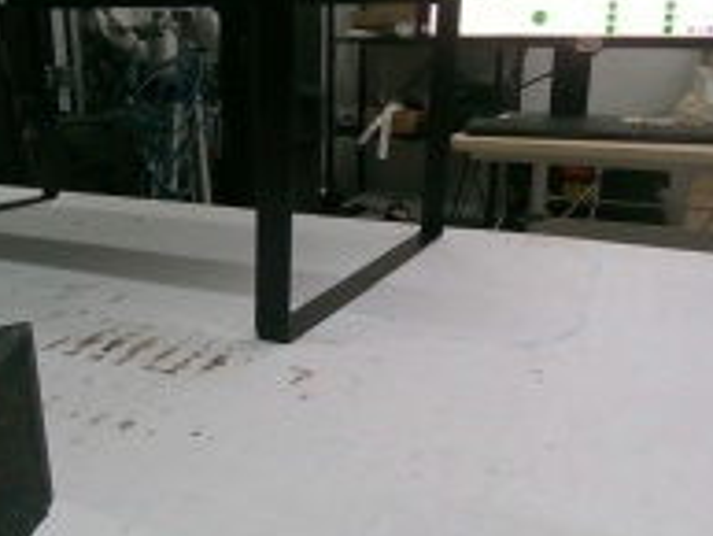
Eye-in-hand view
1. Depth-wise, point x=308, y=105 or point x=415, y=105: which comes first? Reply in plain English.
Point x=308, y=105 is closest.
2. From the camera, how far is point x=600, y=323 (m)? Reply in plain English.
The camera is 0.34 m from point x=600, y=323.
3. Estimate the distance from the camera to point x=563, y=83. [m] Reply in plain English.
Somewhere near 1.66 m.
4. I want to know how far point x=415, y=105 is from point x=312, y=35. [m] Reply in plain English.
Roughly 0.77 m in a straight line.
